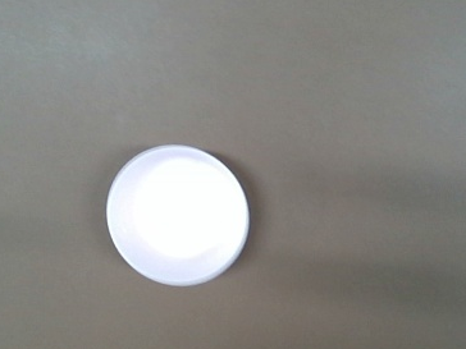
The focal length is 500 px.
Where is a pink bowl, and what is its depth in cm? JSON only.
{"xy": [177, 214], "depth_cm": 45.3}
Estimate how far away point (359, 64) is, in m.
0.431
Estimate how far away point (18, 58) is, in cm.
43.6
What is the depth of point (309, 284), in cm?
46.7
